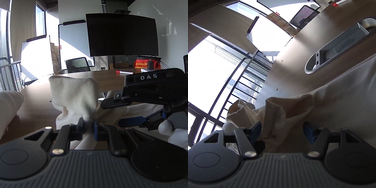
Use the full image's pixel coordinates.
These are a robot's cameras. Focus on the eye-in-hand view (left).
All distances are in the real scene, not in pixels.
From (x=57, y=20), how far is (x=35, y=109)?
4135 mm

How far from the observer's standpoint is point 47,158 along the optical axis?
0.167 ft

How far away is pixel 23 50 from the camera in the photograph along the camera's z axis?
62.69 inches

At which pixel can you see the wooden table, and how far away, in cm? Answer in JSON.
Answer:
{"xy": [37, 104], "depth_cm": 39.4}

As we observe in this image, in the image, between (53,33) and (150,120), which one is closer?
(150,120)

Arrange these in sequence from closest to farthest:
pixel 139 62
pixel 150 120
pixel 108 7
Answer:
1. pixel 150 120
2. pixel 139 62
3. pixel 108 7

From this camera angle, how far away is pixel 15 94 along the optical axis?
26.5 centimetres

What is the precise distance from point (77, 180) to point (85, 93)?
126 millimetres

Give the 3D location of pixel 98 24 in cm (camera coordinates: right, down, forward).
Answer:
(8.6, -114.3, 150.5)

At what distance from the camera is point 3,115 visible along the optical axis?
0.179 meters

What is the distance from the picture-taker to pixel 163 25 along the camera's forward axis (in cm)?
169.4

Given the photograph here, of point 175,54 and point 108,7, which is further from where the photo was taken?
point 108,7

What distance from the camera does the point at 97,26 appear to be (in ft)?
4.972

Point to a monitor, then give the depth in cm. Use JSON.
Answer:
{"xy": [121, 33], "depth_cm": 158.3}

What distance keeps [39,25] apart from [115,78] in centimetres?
365.8

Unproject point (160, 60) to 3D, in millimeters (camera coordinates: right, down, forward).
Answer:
(1675, -831, 2196)

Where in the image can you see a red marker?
(125, 72)

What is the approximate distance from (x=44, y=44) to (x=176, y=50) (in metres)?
2.619

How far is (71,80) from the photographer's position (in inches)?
6.39

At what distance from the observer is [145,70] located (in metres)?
0.740
